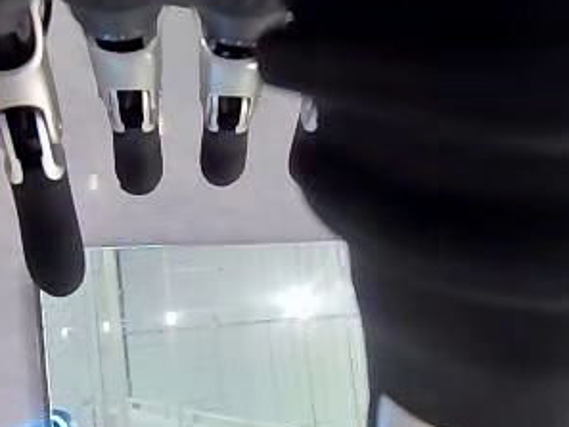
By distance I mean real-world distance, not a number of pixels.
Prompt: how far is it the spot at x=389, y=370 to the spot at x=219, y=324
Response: 376 millimetres.

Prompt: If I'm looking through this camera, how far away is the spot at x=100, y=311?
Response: 388 millimetres.

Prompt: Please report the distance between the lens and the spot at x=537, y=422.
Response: 78 millimetres.

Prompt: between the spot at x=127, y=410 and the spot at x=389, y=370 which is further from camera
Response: The spot at x=127, y=410.

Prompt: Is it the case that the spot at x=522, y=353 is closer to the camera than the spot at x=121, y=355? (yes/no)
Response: Yes.

